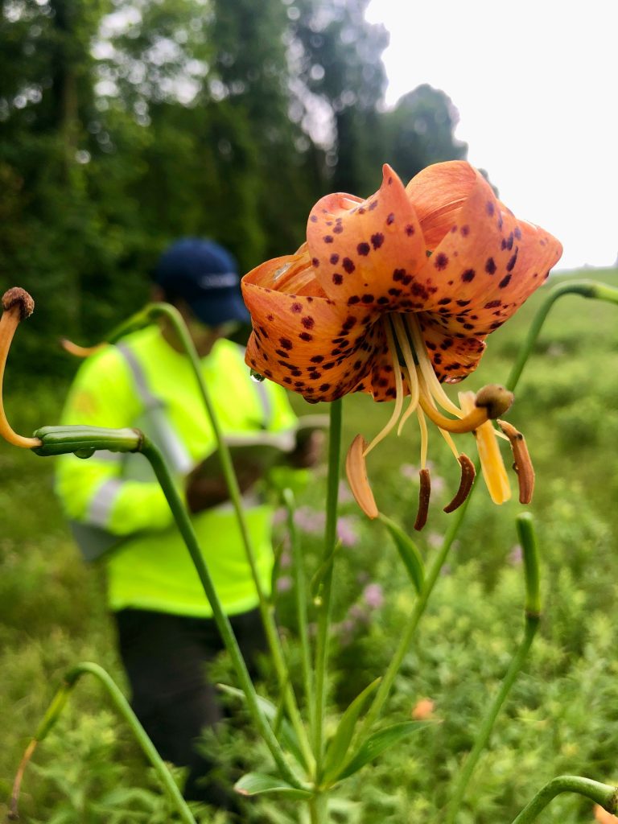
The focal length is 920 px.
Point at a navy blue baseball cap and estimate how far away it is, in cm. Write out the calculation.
Location: (202, 280)
Opposite edges: (168, 248), (247, 322)
Size in the image = sqrt((247 - 168)^2 + (322 - 248)^2) = 108 px
Actual size ≈ 32.0 cm
Distance from the camera = focal length * actual size / size in the image = 920 * 32.0 / 108 = 272.6 cm
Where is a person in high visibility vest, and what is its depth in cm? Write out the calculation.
Location: (142, 506)
Opposite edges: (179, 242), (187, 794)
Size in the image = sqrt((187 - 179)^2 + (794 - 242)^2) = 552 px
Actual size ≈ 149.1 cm
Distance from the camera = focal length * actual size / size in the image = 920 * 149.1 / 552 = 248.5 cm
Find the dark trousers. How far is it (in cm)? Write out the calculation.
Location: (182, 685)
Opposite edges: (170, 615), (199, 800)
Size in the image = sqrt((199 - 170)^2 + (800 - 615)^2) = 187 px
Actual size ≈ 50.1 cm
Distance from the camera = focal length * actual size / size in the image = 920 * 50.1 / 187 = 246.5 cm
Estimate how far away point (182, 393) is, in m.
2.53
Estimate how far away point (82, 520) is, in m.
2.41
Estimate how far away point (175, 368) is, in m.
2.54
